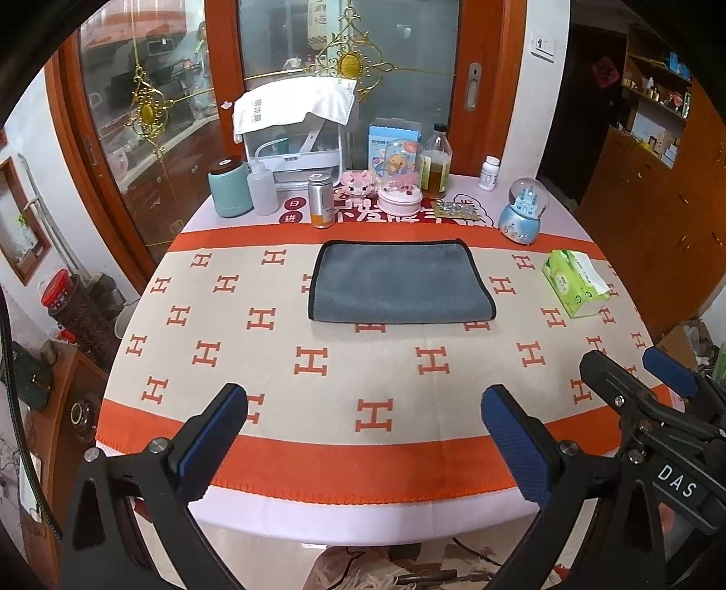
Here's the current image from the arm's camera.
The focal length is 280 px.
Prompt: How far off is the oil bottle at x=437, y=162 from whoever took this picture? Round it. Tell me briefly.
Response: 23 inches.

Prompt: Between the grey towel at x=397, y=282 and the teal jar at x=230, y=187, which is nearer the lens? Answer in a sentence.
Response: The grey towel is closest.

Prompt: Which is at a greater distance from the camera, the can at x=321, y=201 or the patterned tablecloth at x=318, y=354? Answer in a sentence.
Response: The can is deeper.

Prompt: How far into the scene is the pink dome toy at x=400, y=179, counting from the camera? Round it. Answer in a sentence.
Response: I'd estimate 23 inches.

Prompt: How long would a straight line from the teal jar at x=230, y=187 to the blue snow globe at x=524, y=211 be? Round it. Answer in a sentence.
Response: I'd say 27 inches.

